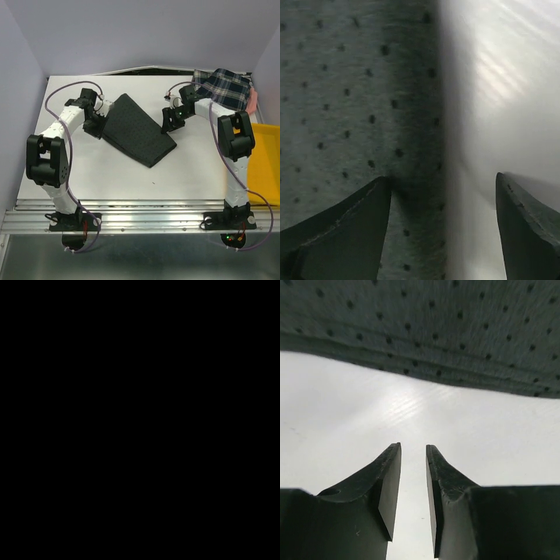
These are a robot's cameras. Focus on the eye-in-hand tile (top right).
Quick check: fingertips to the cloth at (315, 67), along the approach axis, how far? Round it. Reply in plain English.
I'd say 2 in.
Am I to the right of the cloth at (315, 67), meaning I should slide left? Reply YES or NO.
YES
